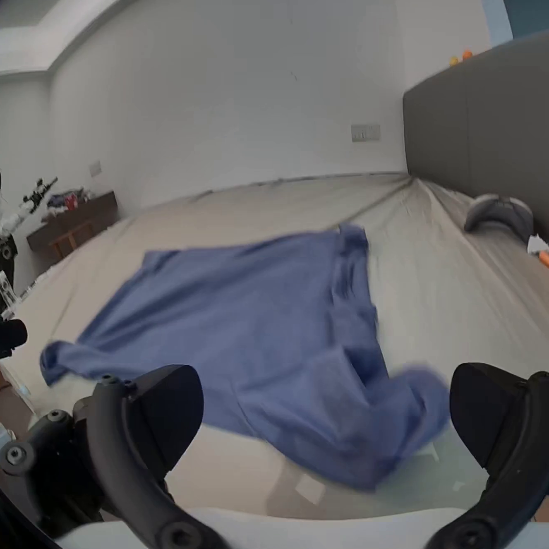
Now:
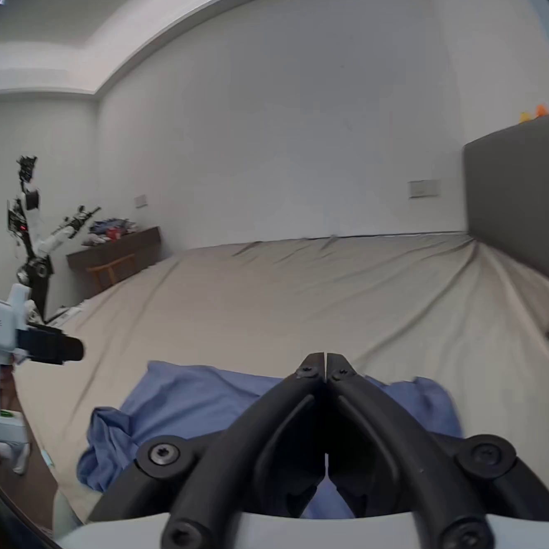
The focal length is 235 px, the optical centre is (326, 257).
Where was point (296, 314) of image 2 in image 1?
[244, 228]
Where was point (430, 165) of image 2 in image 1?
[370, 111]
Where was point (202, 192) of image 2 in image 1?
[155, 150]
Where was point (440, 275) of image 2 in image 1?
[373, 196]
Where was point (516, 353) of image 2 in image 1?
[434, 237]
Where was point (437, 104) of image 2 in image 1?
[379, 57]
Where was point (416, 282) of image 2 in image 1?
[350, 201]
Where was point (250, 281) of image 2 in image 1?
[203, 216]
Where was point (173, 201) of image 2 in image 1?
[127, 162]
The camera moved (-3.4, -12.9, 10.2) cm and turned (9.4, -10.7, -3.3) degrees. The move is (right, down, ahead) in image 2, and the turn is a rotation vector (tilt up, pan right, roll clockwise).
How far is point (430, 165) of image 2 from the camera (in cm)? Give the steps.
In image 1: (370, 111)
Lens distortion: too large to triangulate
Depth ≈ 115.9 cm
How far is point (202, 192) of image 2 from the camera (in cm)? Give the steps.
In image 1: (155, 150)
Lens distortion: too large to triangulate
Depth ≈ 144.4 cm
